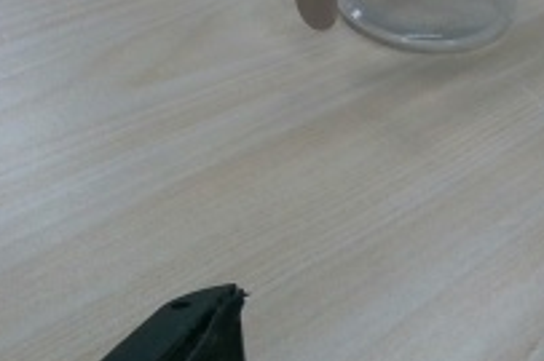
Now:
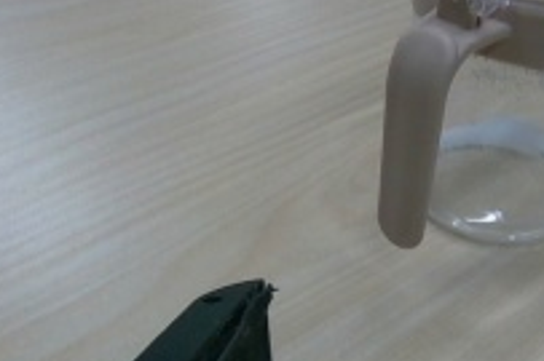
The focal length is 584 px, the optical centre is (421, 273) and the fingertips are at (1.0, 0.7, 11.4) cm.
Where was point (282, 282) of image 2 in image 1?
[205, 73]
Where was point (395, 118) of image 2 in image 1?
out of view
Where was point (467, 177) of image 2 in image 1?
out of view
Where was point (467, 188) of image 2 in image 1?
[395, 5]
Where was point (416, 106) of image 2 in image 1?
out of view
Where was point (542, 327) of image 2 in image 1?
[455, 115]
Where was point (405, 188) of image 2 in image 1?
out of view
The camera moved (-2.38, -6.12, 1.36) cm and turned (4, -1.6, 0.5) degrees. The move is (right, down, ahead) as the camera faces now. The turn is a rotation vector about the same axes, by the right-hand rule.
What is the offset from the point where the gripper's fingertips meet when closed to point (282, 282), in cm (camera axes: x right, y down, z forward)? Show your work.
Match in image 1: (205, 73)
Lens distortion: small
Corrected for the turn = (205, 73) rotated by (-4, 1.6, -0.5) degrees = (226, 121)
Disparity in y = 121 - 282 = -161 px
Pixels from centre = 121 - 273 = -152 px
Depth = (focal length × move down - pixels from centre × move ahead) / disparity = (584 × (-6.12) - (-152) × 1.36) / (-161) = (-3574.08 - (-206.72)) / (-161) = -3367.36 / (-161) = 20.9 cm
Right of the camera = (x - centre x) × depth / focal length = (282 - 421) × 20.9 / 584 = -5.0 cm
Down from the camera = (y - centre y) × depth / focal length = (282 - 273) × 20.9 / 584 = 0.3 cm
Offset = (right, down, depth) - fingertips = (-5.0, 0.3, 20.9) - (1.0, 0.7, 11.4) = (-6.0, -0.4, 9.5) cm
Between the fingers? no
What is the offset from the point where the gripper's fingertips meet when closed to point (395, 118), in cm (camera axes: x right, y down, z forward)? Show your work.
Match in image 1: out of view, so can't triangulate
Depth by eye ≈ 16.1 cm
Right of the camera = (x - centre x) × depth / focal length = (395 - 421) × 16.1 / 584 = -0.7 cm
Down from the camera = (y - centre y) × depth / focal length = (118 - 273) × 16.1 / 584 = -4.3 cm
Offset = (right, down, depth) - fingertips = (-0.7, -4.3, 16.1) - (1.0, 0.7, 11.4) = (-1.7, -5.0, 4.7) cm
Between the fingers? no
